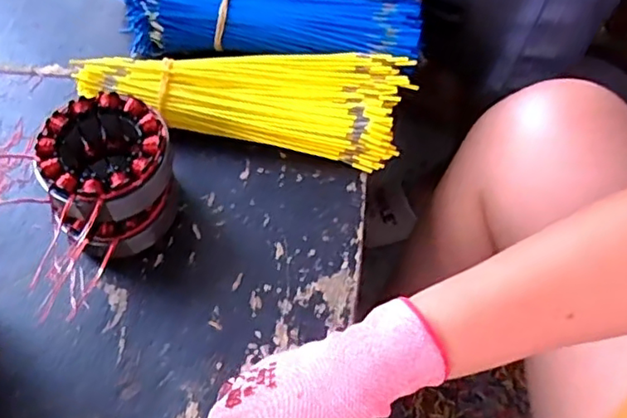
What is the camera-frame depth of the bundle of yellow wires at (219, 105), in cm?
46.7
